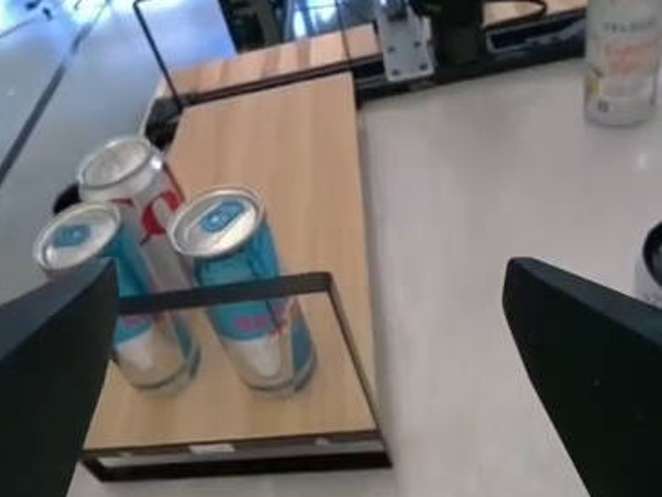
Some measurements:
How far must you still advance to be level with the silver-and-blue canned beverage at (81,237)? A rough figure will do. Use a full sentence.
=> For the fingertips to be even with the silver-and-blue canned beverage at (81,237), the arm must advance 8 in.
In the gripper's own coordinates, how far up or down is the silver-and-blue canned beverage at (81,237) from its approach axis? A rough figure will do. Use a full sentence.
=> The gripper's vertical error to the silver-and-blue canned beverage at (81,237), expressed in its own frame, is 4 in down.
